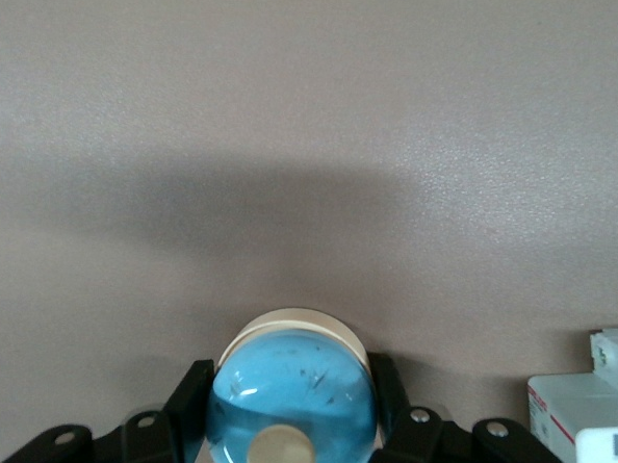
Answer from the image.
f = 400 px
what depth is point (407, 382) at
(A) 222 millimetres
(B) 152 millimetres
(B)
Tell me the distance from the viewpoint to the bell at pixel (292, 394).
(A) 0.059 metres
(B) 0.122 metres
(B)
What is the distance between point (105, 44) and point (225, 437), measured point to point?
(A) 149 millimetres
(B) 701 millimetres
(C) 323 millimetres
(A)
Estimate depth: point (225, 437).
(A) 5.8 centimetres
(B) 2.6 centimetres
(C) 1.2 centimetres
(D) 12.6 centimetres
(D)
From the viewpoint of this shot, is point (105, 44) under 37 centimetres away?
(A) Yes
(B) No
(A)
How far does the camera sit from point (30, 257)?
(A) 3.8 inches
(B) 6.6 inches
(B)
